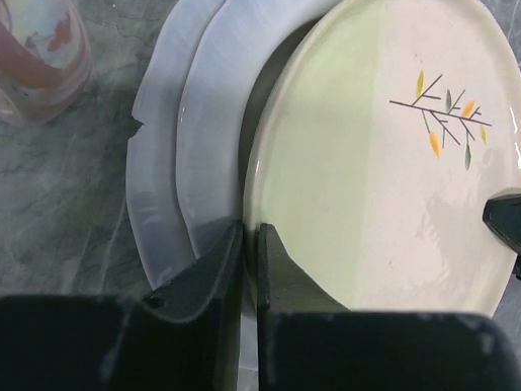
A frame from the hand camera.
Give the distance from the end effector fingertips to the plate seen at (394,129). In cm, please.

9.0

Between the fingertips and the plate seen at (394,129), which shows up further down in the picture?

the fingertips

